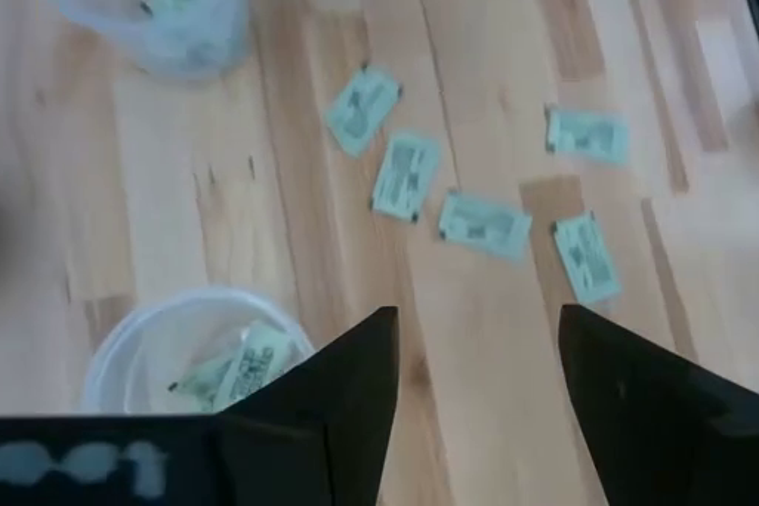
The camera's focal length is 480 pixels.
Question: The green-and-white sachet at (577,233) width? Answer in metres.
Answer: About 0.034 metres.

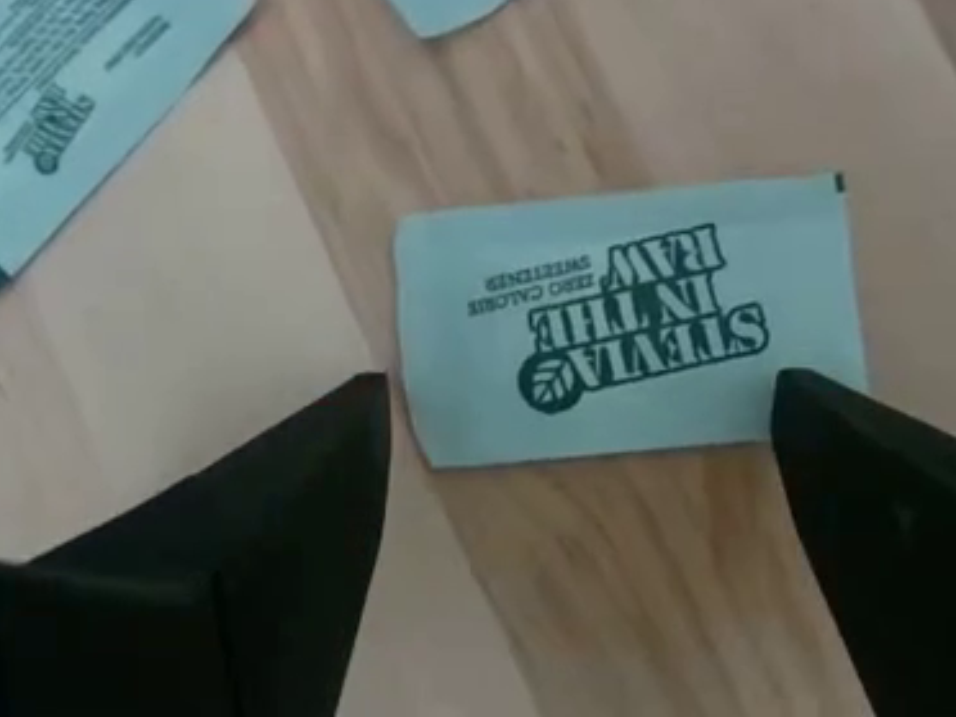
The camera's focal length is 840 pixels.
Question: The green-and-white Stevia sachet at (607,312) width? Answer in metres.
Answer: About 0.035 metres.

